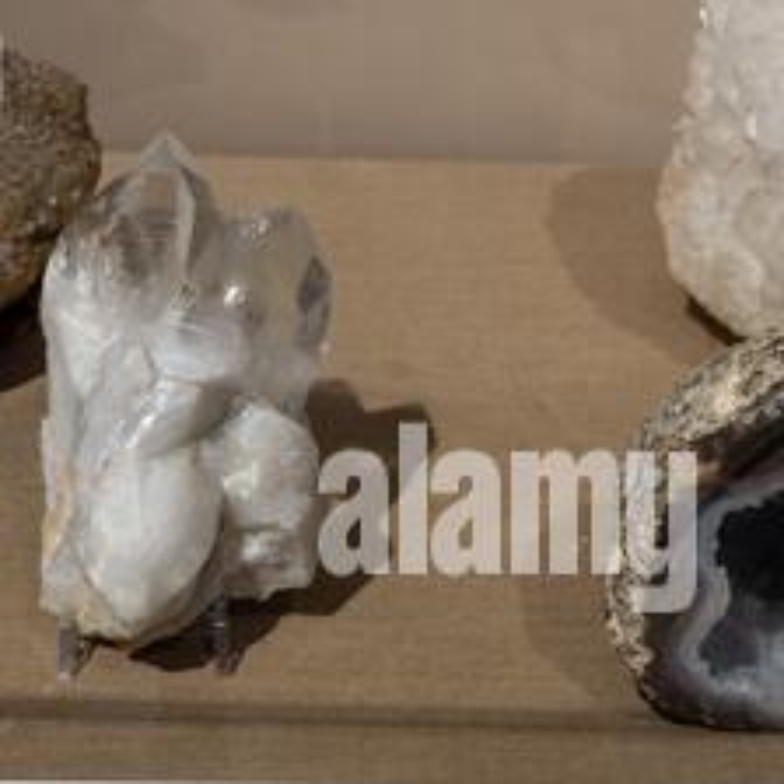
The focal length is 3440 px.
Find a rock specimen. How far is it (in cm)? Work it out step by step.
Pixel: (176, 404)
Edges: (148, 642), (183, 152)
Size in pixels = √((183 - 148)² + (642 - 152)²) = 491 px
Real size ≈ 10.2 cm
Depth = focal length · real size / size in pixels = 3440 · 10.2 / 491 = 71.5 cm
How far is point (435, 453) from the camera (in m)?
0.791
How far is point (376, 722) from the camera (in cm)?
68.9
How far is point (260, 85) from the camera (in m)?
0.943
